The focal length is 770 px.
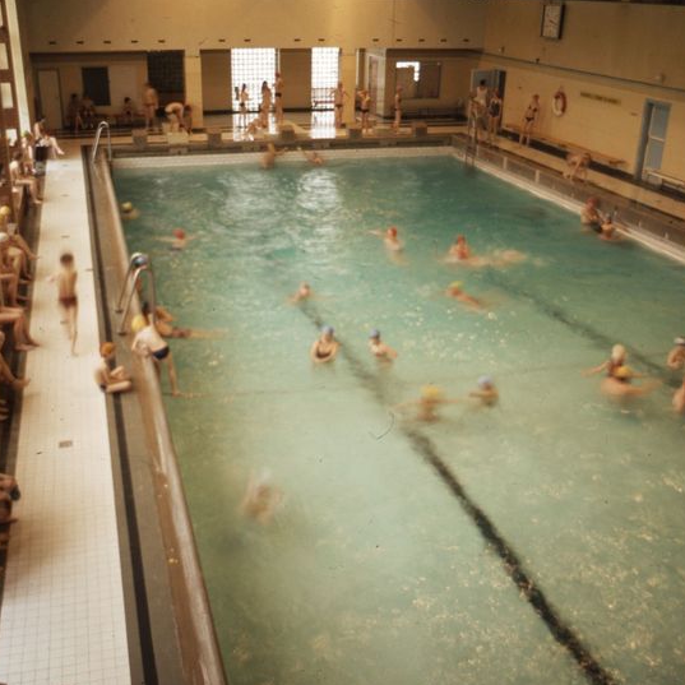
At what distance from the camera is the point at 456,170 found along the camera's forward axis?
59.8 feet

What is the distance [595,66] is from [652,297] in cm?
850

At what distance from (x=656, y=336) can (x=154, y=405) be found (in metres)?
6.76

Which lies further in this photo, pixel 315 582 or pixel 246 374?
pixel 246 374

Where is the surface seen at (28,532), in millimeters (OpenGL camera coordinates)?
(-2040, -1235, -4974)

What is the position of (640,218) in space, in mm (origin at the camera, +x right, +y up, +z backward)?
(5111, 2123, -13303)

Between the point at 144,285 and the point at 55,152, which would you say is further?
the point at 55,152

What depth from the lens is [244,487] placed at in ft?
22.5

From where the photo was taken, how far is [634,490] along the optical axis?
6877mm

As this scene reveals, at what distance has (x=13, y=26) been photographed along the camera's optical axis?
16.1 metres

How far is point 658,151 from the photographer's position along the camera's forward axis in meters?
16.1

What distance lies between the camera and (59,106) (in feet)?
64.2

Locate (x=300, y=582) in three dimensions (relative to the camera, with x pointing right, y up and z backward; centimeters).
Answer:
(-32, -178, -576)

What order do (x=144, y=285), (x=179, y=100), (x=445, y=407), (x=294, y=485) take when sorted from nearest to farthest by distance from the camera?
(x=294, y=485), (x=445, y=407), (x=144, y=285), (x=179, y=100)

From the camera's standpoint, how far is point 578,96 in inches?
720

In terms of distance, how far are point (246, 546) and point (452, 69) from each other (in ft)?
64.7

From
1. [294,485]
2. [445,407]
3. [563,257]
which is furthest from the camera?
[563,257]

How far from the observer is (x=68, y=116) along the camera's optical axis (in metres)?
19.8

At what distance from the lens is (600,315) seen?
10580 mm

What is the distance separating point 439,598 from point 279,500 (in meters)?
1.70

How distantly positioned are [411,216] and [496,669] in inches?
426

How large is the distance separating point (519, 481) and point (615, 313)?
4570 millimetres

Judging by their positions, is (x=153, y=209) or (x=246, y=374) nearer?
(x=246, y=374)
